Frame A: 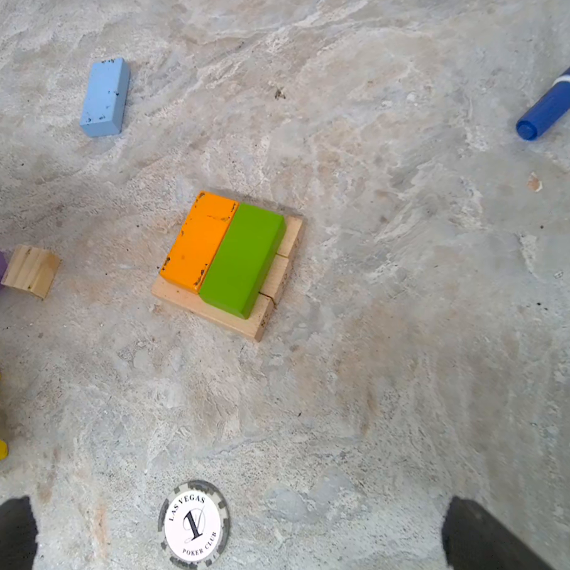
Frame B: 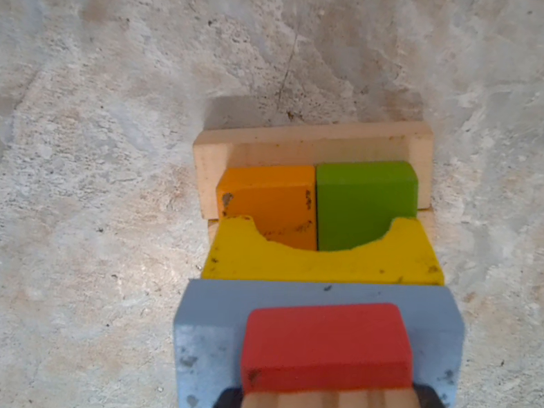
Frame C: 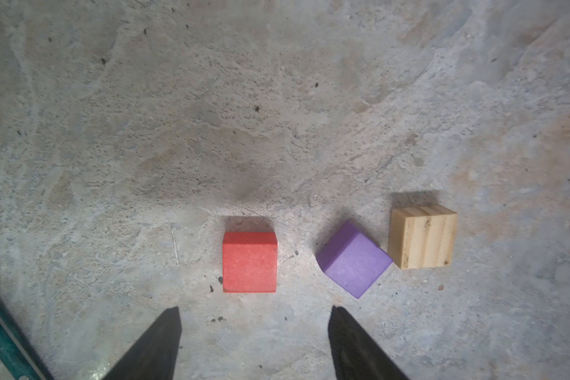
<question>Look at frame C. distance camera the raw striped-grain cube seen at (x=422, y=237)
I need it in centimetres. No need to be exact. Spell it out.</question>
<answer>Fourteen centimetres.</answer>
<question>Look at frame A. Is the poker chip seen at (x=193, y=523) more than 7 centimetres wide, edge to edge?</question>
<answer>No.</answer>
